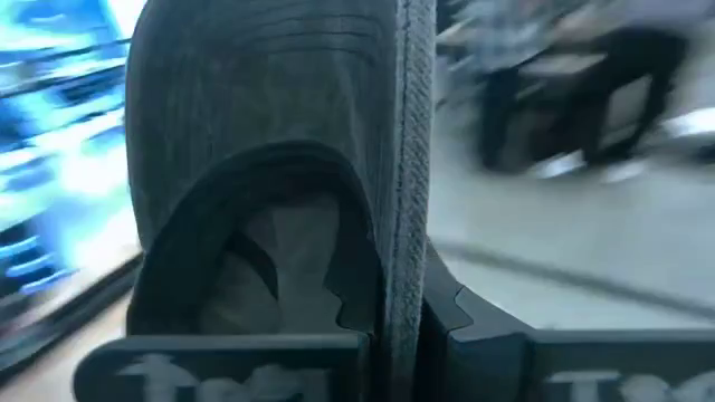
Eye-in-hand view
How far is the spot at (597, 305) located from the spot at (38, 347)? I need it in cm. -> 201.7 cm
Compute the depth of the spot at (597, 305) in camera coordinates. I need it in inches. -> 67.1 in
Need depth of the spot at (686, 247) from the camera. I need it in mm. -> 1964 mm
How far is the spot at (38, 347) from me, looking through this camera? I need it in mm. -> 606 mm
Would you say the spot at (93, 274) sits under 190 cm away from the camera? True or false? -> true
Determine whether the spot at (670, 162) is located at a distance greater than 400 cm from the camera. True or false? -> false
